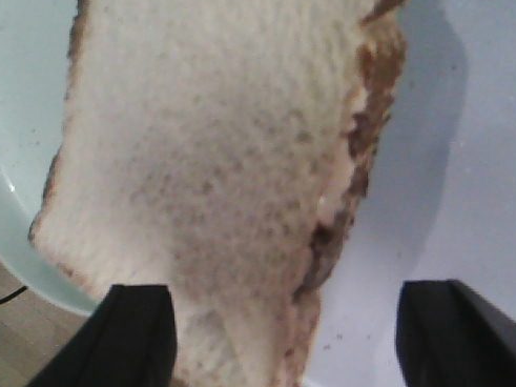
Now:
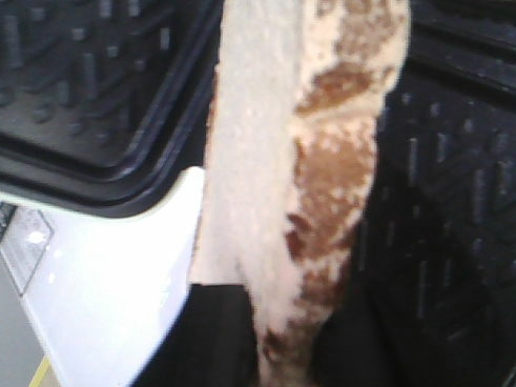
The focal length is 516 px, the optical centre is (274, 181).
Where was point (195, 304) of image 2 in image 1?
on the gripper
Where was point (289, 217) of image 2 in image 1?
moved
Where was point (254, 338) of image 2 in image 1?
moved
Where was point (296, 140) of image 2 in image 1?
moved
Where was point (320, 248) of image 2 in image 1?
moved
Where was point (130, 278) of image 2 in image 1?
out of view
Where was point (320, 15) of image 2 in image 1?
out of view
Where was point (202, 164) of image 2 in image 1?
out of view
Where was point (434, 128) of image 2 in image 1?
out of view
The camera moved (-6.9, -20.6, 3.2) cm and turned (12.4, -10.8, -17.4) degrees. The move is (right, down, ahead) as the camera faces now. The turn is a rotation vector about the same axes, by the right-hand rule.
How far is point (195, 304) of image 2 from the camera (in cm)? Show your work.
Match in image 1: it moves with the camera, so can't triangulate
Estimated depth ≈ 9.8 cm
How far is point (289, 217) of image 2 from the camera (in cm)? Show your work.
Match in image 1: it moved, so can't triangulate
Estimated depth ≈ 8.3 cm
